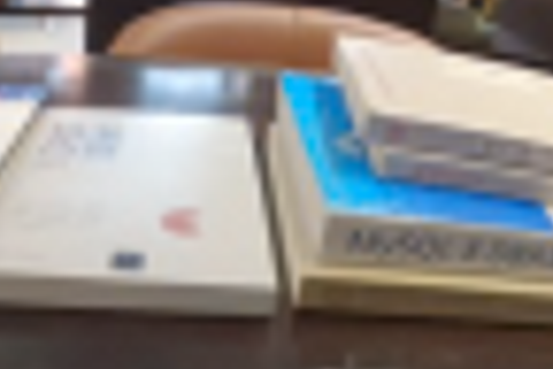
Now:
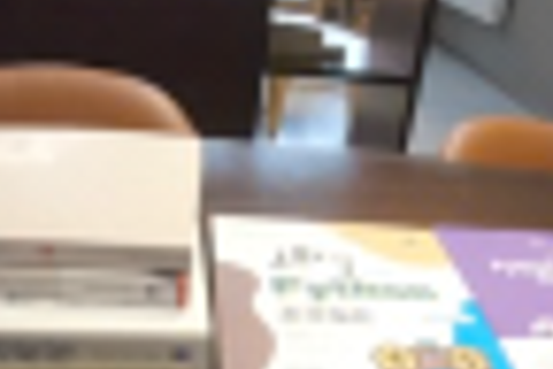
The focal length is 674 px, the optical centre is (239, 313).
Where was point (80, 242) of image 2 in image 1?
out of view
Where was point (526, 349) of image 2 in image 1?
out of view
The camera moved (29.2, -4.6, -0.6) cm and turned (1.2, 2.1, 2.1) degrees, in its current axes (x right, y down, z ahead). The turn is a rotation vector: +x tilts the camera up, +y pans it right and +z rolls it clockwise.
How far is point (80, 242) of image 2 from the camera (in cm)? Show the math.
Match in image 1: out of view, so can't triangulate
Depth by eye: about 33.6 cm
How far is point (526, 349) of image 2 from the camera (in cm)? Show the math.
Match in image 1: out of view, so can't triangulate
Depth by eye: about 41.9 cm
